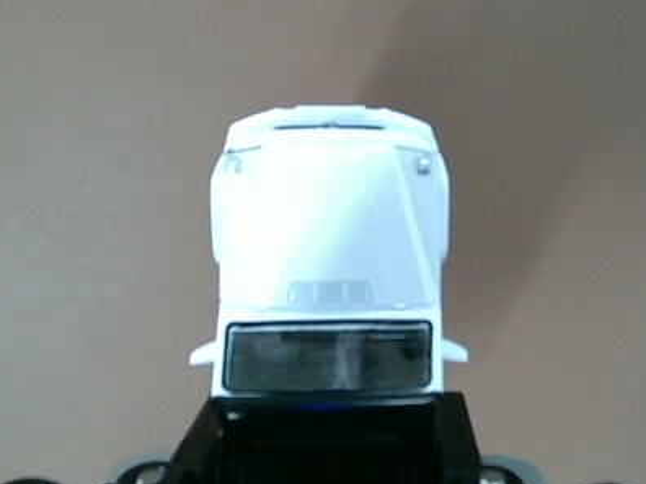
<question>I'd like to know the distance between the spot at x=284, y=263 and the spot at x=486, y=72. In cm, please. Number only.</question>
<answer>15.6</answer>
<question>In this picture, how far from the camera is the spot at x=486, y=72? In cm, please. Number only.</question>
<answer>25.0</answer>
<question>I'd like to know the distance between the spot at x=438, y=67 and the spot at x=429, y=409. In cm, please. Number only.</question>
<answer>16.0</answer>
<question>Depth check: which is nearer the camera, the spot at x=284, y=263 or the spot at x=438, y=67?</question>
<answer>spot at x=284, y=263</answer>
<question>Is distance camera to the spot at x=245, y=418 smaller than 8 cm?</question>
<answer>no</answer>
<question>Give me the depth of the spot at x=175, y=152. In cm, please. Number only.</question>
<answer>25.7</answer>
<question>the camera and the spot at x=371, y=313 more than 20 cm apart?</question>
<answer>no</answer>
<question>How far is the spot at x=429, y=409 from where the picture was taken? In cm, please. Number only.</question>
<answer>13.1</answer>
